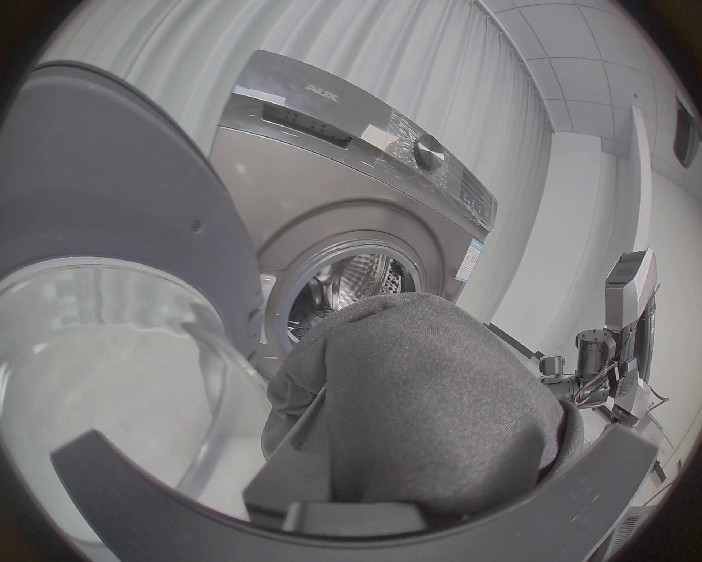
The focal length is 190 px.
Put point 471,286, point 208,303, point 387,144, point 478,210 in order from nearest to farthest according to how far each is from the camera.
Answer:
point 208,303 → point 387,144 → point 478,210 → point 471,286

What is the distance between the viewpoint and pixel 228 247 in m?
0.14

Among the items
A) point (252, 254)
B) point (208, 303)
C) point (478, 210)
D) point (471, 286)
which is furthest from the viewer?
point (471, 286)

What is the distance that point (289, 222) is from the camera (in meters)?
0.25

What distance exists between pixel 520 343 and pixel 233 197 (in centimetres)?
280.7

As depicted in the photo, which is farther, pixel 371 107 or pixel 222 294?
pixel 371 107

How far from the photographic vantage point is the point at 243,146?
18.2 centimetres

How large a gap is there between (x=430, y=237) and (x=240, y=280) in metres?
0.34

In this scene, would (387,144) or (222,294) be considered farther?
(387,144)

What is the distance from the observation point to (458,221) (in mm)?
362

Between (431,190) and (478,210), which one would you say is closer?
(431,190)

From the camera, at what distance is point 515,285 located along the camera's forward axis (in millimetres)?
1882

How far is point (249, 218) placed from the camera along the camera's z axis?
0.23 m

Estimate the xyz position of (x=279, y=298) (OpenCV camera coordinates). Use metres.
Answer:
(-0.114, 0.029, 0.292)

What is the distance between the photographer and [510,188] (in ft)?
4.03

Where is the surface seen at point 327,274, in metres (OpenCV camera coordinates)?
(-0.080, -0.021, 0.630)

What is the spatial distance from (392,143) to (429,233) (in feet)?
0.60

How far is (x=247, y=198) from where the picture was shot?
21.2 cm

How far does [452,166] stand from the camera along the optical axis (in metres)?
0.30

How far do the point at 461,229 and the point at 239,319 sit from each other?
44.3 centimetres

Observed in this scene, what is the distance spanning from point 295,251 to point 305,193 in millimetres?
86

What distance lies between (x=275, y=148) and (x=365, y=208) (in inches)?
6.13

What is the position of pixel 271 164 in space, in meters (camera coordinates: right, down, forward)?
(-0.100, -0.146, 0.205)
